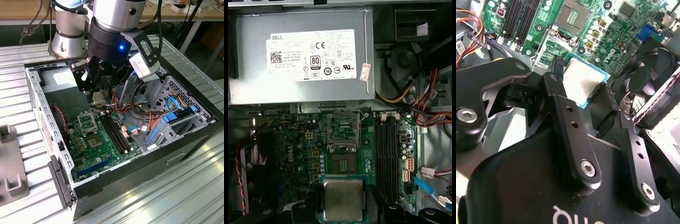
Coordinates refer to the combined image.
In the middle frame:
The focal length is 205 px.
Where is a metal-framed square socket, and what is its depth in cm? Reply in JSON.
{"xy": [343, 125], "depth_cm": 32.5}
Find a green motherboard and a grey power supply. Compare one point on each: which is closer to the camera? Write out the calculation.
Green motherboard: at (295, 154), depth ≈ 32.7 cm
Grey power supply: at (300, 56), depth ≈ 17.9 cm
Comparison: 17.9 < 32.7
Closer to the camera: grey power supply
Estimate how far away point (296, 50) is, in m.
0.178
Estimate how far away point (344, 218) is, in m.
0.156
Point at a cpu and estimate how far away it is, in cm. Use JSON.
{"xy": [342, 199], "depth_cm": 15.5}
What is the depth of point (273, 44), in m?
0.178
